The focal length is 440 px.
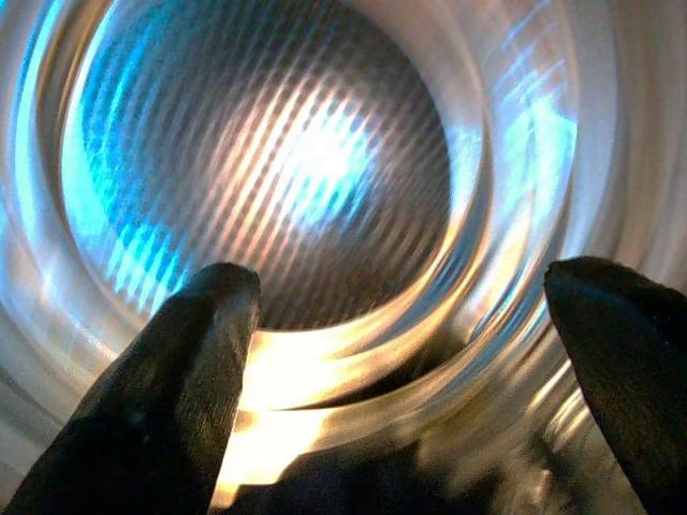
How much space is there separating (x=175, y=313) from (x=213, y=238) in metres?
0.309

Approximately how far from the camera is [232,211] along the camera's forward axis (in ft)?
1.207

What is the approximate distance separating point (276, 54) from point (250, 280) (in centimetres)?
30.6

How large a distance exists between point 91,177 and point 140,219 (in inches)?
1.94

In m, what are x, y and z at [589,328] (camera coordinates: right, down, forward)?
(0.046, 0.015, 0.082)

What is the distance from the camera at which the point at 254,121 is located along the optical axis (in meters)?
0.360

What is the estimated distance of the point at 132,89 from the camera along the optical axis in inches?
13.53

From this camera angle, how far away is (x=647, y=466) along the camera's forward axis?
70mm

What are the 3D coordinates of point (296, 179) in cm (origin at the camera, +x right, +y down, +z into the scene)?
(-4.0, -6.1, 37.1)

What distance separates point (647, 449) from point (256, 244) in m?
0.332

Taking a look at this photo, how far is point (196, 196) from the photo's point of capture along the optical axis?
0.363 metres

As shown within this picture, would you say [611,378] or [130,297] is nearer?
[611,378]

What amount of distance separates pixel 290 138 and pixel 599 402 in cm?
32.4

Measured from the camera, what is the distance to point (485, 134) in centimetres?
39.2

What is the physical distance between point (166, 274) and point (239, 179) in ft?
0.334

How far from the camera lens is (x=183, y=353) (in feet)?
0.210

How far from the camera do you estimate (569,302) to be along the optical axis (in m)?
0.088

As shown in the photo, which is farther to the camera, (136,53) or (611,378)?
(136,53)

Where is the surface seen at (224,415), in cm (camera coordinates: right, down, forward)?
(-2.2, 3.0, 7.9)

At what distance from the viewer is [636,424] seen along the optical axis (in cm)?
7.2
